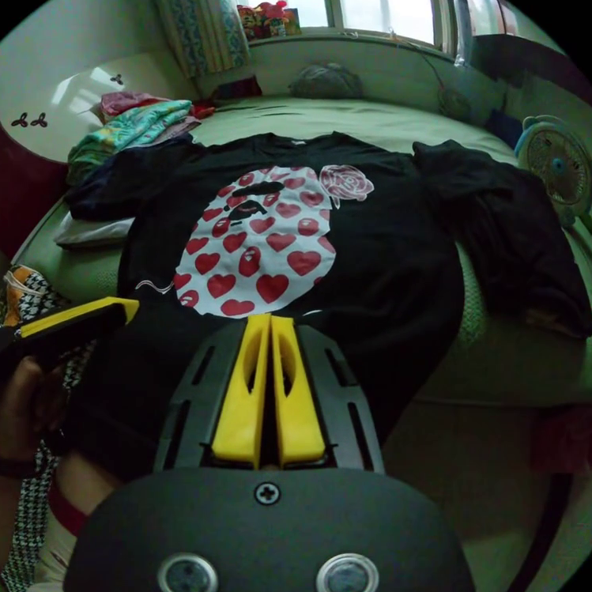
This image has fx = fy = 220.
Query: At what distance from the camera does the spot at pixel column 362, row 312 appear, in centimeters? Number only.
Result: 23.1
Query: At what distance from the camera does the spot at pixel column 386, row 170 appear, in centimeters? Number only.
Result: 38.2
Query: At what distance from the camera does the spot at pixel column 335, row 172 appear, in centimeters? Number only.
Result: 39.0
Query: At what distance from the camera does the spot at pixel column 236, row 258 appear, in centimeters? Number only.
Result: 29.6
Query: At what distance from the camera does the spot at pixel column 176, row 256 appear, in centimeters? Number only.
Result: 32.7
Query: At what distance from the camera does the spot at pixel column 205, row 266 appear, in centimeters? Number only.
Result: 30.4
